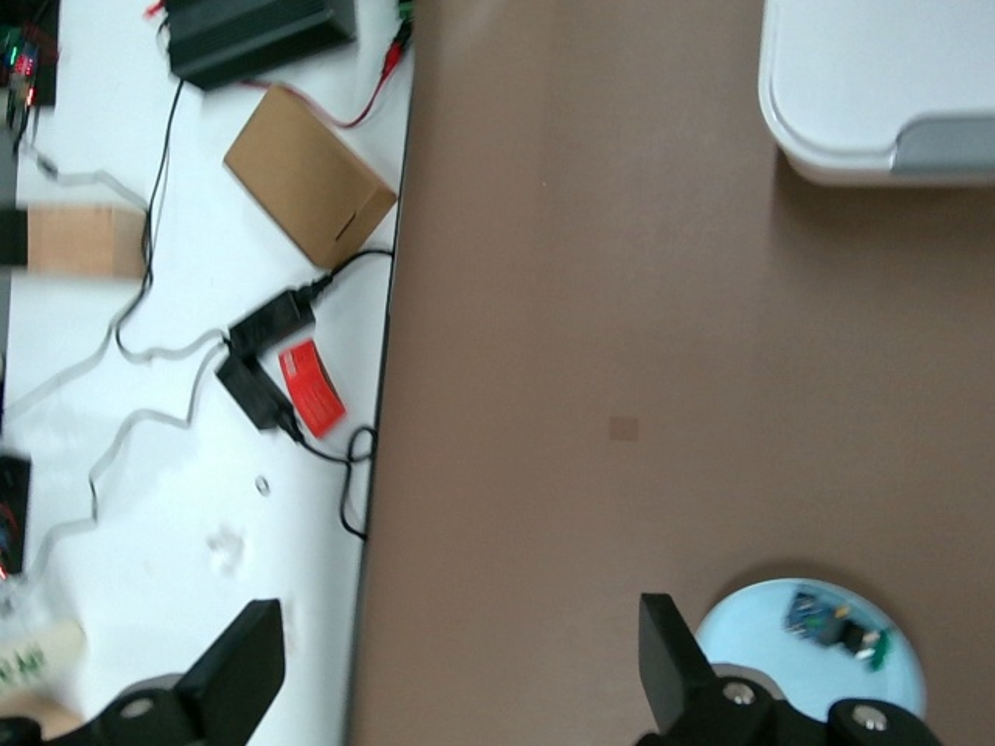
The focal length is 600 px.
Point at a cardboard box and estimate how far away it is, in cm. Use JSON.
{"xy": [308, 174], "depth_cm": 69.1}
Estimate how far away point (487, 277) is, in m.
0.658
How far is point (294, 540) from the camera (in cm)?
76.0
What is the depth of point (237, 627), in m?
0.132
